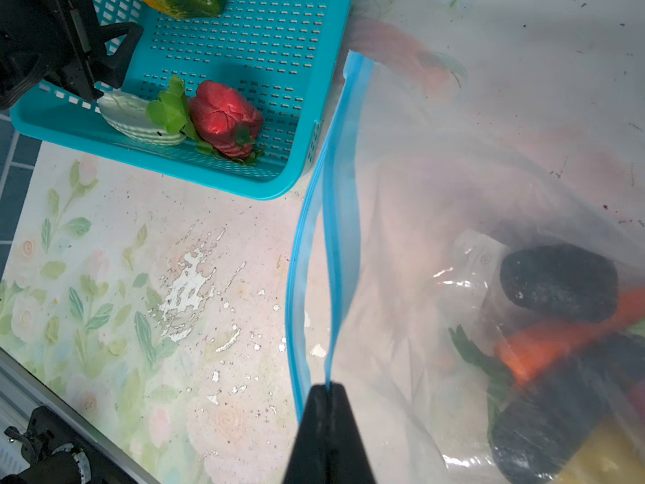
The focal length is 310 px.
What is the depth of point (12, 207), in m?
0.505
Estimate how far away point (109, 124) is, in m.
0.375
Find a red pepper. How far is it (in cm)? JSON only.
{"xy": [227, 121], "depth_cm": 29.9}
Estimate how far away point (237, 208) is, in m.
0.359
